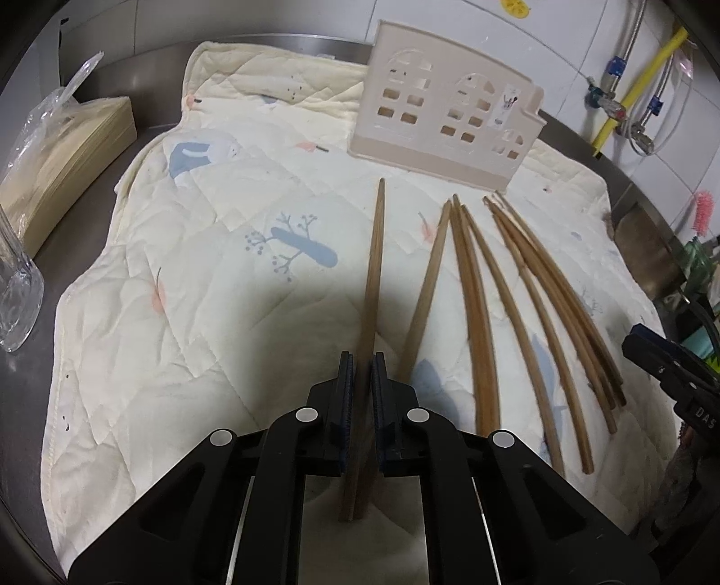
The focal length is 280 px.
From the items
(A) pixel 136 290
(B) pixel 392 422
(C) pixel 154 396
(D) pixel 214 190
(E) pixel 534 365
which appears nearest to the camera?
(B) pixel 392 422

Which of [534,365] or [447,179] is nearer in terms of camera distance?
[534,365]

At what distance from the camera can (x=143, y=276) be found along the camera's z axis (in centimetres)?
12.6

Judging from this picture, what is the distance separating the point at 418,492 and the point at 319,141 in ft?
0.976

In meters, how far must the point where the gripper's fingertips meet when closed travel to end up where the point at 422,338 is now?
0.040

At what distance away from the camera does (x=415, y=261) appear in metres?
0.184

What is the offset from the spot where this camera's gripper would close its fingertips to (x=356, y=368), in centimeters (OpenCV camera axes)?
(-0.3, 0.3, 0.1)

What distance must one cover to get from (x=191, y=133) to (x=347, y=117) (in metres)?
0.179

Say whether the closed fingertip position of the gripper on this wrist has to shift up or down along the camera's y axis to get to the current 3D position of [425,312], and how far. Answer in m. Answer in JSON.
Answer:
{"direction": "up", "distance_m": 0.022}

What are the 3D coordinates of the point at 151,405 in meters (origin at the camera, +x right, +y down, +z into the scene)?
(-0.098, 0.053, 0.093)

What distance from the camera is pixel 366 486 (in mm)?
99

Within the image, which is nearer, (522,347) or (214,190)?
(522,347)

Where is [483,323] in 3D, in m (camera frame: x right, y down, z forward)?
(0.074, 0.020, 0.159)

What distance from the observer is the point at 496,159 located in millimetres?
248

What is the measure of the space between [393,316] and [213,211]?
14.1 centimetres

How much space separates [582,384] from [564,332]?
46mm

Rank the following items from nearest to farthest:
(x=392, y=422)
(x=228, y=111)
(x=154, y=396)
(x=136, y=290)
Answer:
(x=392, y=422)
(x=154, y=396)
(x=136, y=290)
(x=228, y=111)

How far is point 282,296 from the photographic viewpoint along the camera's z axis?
14.5 cm

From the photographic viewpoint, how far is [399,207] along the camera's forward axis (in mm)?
217

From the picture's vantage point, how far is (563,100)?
28.3 centimetres

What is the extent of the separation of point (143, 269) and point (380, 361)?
0.147 meters

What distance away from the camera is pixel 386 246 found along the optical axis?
0.611 feet

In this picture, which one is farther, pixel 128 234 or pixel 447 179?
pixel 447 179

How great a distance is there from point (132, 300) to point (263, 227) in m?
0.097

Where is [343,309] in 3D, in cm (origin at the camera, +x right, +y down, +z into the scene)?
(-1.0, 1.0, 14.9)

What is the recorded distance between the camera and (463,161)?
0.251m

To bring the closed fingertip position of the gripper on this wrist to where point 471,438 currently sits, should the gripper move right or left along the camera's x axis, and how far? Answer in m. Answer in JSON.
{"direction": "right", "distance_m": 0.033}
